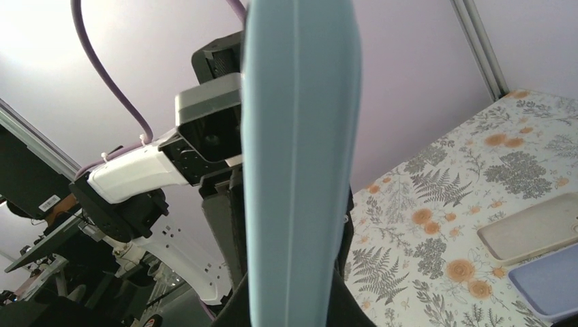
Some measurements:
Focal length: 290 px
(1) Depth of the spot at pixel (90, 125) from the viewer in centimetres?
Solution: 73.9
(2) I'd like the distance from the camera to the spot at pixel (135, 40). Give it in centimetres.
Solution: 66.4
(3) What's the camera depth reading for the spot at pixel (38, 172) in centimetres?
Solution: 82.3
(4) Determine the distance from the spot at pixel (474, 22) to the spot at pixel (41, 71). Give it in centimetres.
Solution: 102.2
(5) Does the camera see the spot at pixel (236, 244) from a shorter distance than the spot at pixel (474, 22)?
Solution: yep
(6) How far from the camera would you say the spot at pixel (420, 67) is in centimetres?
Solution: 73.4
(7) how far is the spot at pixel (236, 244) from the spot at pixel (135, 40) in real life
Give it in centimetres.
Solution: 68.2
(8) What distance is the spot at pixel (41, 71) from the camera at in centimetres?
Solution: 67.7
